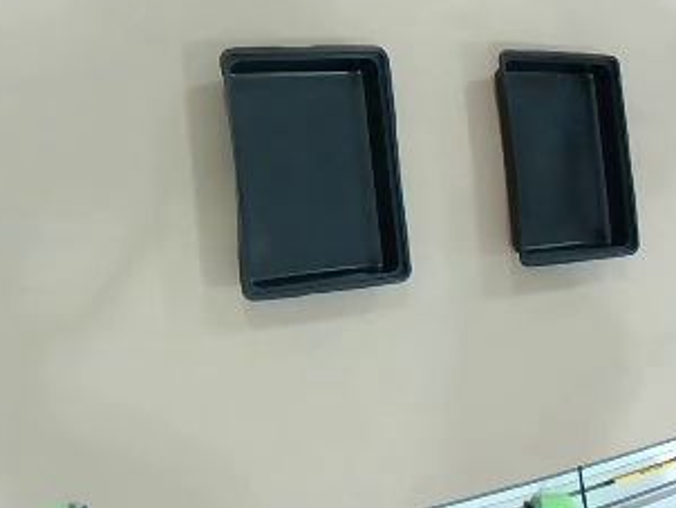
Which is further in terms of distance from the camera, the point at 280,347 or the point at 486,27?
the point at 486,27

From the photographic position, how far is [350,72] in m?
0.65

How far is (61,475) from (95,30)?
0.34 meters

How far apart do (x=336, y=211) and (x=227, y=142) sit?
0.10 meters

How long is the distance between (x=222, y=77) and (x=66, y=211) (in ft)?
0.53

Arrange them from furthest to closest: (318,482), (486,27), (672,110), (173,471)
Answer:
(672,110), (486,27), (318,482), (173,471)

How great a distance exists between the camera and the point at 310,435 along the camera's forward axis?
63.8cm

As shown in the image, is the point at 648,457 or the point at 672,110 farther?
the point at 648,457

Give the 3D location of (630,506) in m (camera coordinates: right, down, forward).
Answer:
(0.366, 0.312, 0.926)

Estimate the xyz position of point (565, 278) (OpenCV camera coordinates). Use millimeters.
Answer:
(212, 22, 731)

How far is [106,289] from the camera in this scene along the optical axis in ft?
1.91

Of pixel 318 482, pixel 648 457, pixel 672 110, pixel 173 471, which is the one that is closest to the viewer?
pixel 173 471

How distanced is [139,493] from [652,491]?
2.185ft

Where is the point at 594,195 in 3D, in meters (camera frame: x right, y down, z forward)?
(0.245, -0.056, 0.743)

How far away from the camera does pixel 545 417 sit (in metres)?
0.72

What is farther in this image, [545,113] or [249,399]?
[545,113]

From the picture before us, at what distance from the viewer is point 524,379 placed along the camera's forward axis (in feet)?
2.34

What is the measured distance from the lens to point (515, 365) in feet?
2.33

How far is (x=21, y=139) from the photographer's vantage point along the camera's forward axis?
55.9 cm

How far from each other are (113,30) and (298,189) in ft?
0.63

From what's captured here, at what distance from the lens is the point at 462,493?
2.260 ft

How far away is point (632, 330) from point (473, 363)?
0.614 feet

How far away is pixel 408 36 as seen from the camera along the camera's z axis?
67.5cm
